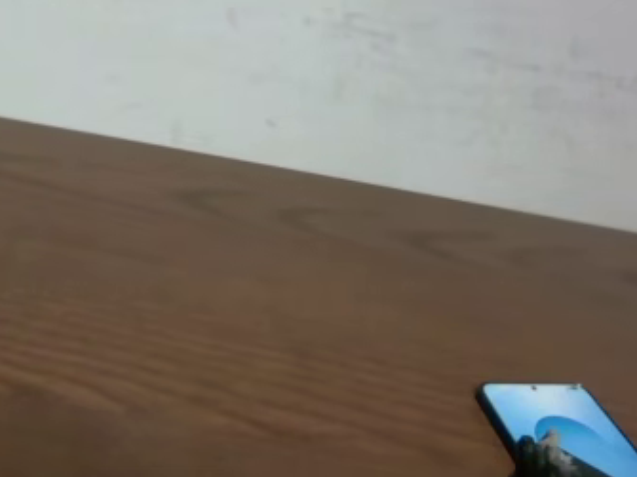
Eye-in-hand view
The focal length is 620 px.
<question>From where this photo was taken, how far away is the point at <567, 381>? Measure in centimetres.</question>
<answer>Roughly 42.9 centimetres from the viewpoint.</answer>
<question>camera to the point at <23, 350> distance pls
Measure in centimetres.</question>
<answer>About 32.0 centimetres from the camera.</answer>
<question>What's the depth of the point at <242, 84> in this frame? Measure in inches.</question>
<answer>It's roughly 23.0 inches from the lens.</answer>
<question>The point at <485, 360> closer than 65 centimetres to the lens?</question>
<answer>Yes.</answer>
